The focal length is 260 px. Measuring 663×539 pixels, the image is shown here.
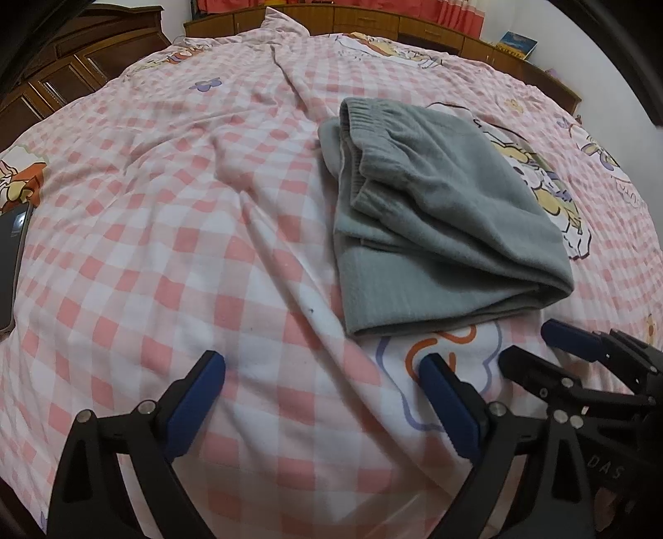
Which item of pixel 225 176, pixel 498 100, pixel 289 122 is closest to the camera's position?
pixel 225 176

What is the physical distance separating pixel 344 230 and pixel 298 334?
5.0 centimetres

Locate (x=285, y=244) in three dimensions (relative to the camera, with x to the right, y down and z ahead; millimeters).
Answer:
(-19, -20, 131)

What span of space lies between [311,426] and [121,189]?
0.262 metres

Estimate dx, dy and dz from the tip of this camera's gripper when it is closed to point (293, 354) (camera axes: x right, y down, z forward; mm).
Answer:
(-12, -5, -26)

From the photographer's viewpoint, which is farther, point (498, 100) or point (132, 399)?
point (498, 100)

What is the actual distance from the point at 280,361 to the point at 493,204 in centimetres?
15.2

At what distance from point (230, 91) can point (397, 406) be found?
15.58 inches

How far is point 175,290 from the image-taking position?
0.116m

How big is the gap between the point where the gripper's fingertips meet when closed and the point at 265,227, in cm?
7.3

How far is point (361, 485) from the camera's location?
0.088 metres

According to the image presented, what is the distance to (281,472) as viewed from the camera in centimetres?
8.9

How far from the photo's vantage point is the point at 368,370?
10.1 cm

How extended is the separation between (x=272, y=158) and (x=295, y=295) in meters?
0.130

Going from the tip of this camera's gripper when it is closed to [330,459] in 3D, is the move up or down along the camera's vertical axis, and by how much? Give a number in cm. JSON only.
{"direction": "down", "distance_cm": 4.2}

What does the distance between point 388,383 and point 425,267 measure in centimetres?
5.5

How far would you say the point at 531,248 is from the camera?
10.0 cm

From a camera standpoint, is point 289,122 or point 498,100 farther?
point 498,100

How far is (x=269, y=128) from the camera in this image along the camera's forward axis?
226 mm

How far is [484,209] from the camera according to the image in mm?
122

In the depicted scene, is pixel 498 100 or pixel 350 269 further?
pixel 498 100

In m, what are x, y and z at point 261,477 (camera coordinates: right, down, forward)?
(-0.027, 0.087, 0.087)

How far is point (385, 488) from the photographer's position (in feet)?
0.288

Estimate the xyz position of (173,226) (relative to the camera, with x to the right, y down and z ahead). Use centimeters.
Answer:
(-9.2, -3.6, 13.7)

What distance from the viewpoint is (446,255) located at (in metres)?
0.106

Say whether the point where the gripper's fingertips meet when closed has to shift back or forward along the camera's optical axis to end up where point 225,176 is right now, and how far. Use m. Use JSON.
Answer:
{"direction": "forward", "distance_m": 0.044}

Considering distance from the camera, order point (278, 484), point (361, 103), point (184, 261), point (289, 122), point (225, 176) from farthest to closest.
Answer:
point (289, 122) → point (225, 176) → point (361, 103) → point (184, 261) → point (278, 484)
